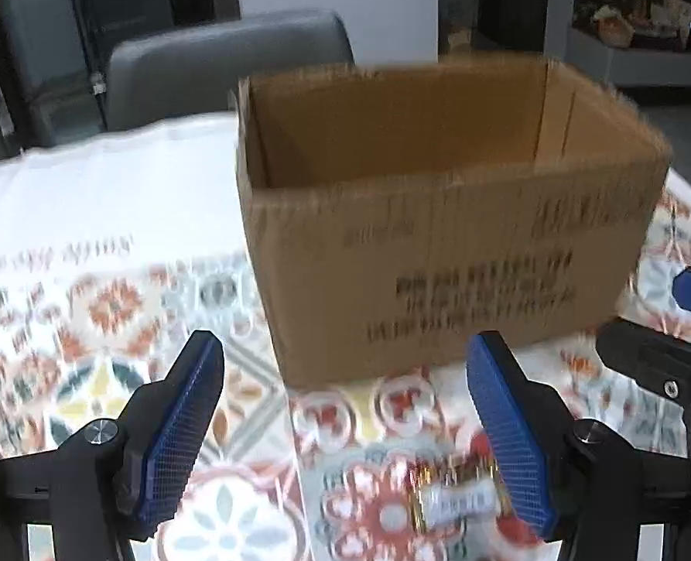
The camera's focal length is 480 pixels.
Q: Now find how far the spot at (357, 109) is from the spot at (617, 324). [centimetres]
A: around 23.7 centimetres
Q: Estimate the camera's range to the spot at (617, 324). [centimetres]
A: around 13.7 centimetres
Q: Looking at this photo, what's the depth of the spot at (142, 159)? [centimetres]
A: around 53.6 centimetres
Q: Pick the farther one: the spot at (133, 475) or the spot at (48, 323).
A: the spot at (48, 323)
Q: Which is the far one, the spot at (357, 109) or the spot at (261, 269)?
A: the spot at (357, 109)
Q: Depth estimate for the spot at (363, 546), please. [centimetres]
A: around 22.9 centimetres
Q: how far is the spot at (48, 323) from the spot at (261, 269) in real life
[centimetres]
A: around 25.5 centimetres
